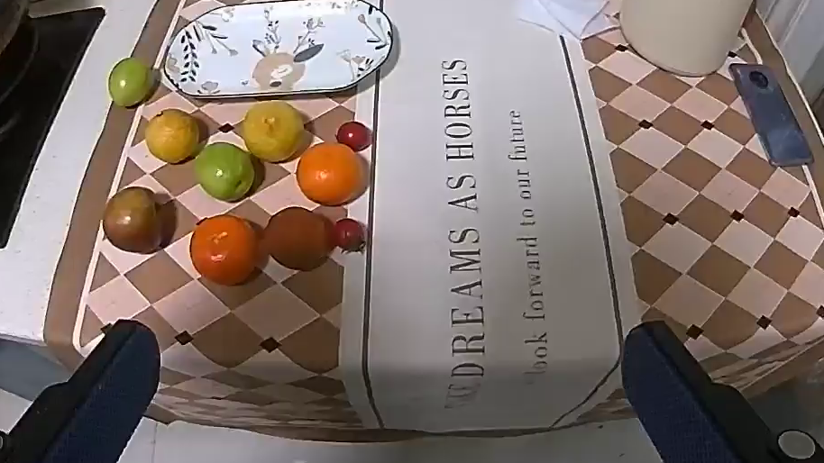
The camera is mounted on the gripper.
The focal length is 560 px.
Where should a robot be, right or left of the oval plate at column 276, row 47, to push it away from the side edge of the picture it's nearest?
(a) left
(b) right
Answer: (a)
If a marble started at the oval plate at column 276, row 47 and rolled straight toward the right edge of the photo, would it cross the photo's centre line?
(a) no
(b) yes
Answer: (b)
